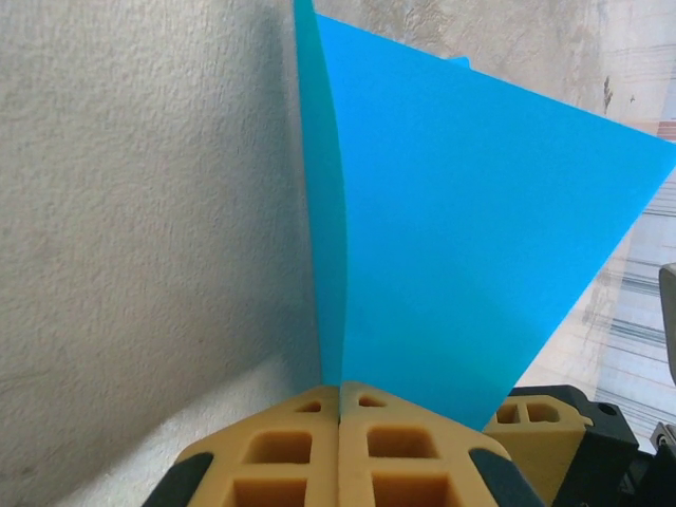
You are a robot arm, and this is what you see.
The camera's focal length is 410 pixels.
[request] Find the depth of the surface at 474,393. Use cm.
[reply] 11.3
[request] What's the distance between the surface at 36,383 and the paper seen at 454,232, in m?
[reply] 0.089
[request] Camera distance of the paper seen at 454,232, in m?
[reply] 0.098
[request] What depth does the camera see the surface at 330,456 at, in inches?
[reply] 2.5
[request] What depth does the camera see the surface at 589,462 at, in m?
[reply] 0.138
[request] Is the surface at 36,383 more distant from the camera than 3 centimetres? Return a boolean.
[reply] True
